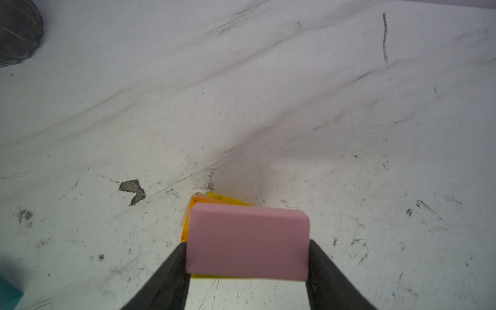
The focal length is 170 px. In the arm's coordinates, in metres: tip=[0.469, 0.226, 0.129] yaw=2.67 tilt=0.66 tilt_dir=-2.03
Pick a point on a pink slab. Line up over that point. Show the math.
Pink slab: at (243, 241)
Where the gripper would land: (243, 249)
Offset right in the picture: about 0.001 m
Offset up in the picture: about 0.007 m
Picture right, in the arm's axes = (cos(yaw), sin(yaw)) = (cos(2.67), sin(2.67)) = (-0.891, 0.454)
Picture up, in the arm's axes = (-sin(yaw), cos(yaw)) = (-0.454, -0.891)
Move = offset right * picture right + offset up * picture up = 0.001 * (-0.891, 0.454) + 0.007 * (-0.454, -0.891) = (-0.004, -0.006) m
New position = tip + move = (0.469, 0.226) + (-0.004, -0.006) = (0.465, 0.220) m
Length of the move = sqrt((-0.004)^2 + (-0.006)^2) = 0.007 m
Already lined up (within 0.02 m)? 0.007 < 0.02, so yes
